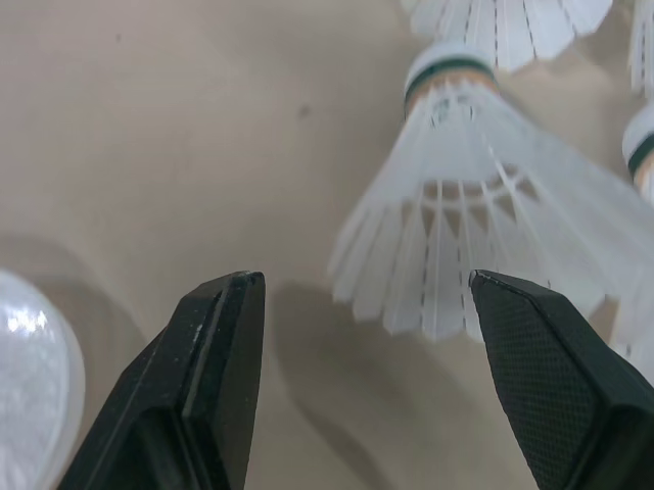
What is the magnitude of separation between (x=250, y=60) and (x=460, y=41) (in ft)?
0.212

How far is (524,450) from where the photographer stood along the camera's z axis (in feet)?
0.246

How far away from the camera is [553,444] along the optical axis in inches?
2.59

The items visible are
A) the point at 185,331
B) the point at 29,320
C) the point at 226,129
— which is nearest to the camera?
the point at 185,331

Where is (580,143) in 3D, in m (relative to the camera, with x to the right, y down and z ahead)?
(0.076, -0.031, 0.119)

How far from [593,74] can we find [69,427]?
17.1 centimetres

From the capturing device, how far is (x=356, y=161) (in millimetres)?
112

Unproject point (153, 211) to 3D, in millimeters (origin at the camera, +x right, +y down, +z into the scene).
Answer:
(-46, -9, 103)

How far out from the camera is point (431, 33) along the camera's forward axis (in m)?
0.128

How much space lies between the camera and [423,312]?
0.101 meters

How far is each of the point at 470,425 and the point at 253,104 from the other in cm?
10.0

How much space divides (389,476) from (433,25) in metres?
0.130

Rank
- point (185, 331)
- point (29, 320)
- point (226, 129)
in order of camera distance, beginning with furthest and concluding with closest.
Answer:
point (226, 129)
point (29, 320)
point (185, 331)

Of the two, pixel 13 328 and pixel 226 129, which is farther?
pixel 226 129

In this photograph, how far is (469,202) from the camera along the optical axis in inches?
4.45

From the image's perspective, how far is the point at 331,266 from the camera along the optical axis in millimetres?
102

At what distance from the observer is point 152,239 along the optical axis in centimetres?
10.0

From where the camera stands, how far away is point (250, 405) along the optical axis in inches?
3.14

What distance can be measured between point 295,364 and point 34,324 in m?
0.061

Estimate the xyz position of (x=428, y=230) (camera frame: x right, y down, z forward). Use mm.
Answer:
(28, -4, 111)

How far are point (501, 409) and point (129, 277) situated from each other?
0.294 feet

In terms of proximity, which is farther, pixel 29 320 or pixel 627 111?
pixel 627 111

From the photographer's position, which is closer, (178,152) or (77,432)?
(77,432)
